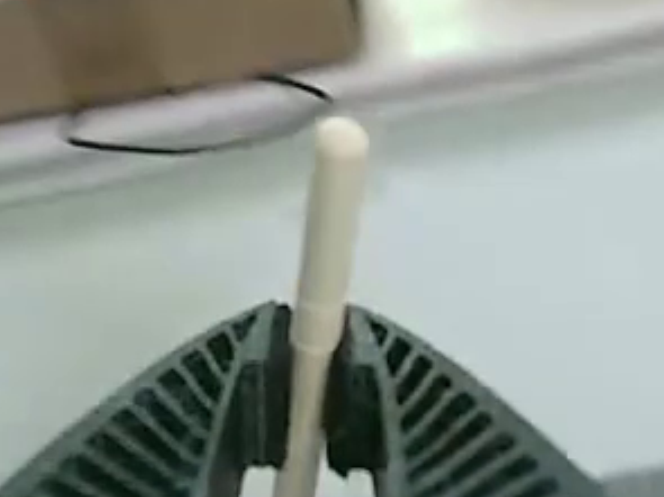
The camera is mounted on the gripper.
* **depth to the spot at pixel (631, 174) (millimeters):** 457
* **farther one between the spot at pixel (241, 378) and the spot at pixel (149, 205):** spot at pixel (149, 205)
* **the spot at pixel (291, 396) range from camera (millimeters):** 128
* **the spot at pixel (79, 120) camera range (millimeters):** 414
